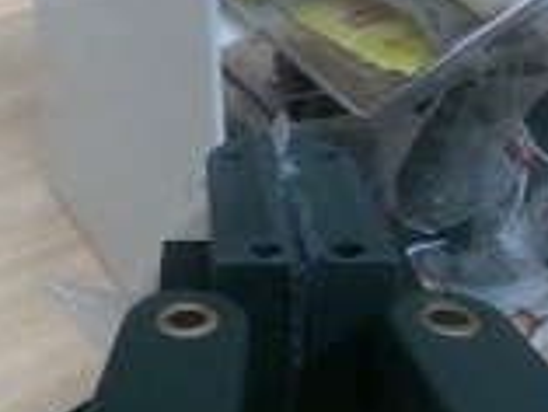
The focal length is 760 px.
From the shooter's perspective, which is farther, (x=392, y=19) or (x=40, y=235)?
(x=40, y=235)

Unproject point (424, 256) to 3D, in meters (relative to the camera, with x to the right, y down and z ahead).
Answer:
(0.039, 0.013, 0.204)

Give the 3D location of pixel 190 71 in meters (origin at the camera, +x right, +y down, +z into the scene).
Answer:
(-0.019, -0.030, 0.167)

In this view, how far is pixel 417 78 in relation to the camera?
0.148m

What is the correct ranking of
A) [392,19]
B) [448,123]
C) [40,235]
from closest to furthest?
[392,19] < [448,123] < [40,235]

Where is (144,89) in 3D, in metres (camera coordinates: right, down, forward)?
(-0.033, -0.030, 0.189)

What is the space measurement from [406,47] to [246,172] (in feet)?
0.207

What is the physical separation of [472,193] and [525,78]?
0.034 metres

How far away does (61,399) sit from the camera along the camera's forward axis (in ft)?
0.760

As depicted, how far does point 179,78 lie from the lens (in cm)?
17.2

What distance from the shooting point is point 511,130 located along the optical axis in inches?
8.00

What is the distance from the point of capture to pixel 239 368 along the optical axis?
68 millimetres

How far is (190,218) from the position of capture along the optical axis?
0.640 feet

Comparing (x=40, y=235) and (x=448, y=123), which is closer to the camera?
(x=448, y=123)

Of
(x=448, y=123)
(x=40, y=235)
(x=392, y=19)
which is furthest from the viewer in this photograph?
(x=40, y=235)

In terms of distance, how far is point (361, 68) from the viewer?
0.148 m

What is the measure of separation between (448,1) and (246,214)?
0.076 meters

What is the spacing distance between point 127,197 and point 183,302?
6.00 inches

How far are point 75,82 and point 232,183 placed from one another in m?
0.142

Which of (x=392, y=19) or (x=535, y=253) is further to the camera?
(x=535, y=253)

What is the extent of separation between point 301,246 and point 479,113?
5.14 inches

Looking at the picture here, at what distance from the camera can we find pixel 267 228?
8.8cm

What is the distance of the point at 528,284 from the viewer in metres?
0.217
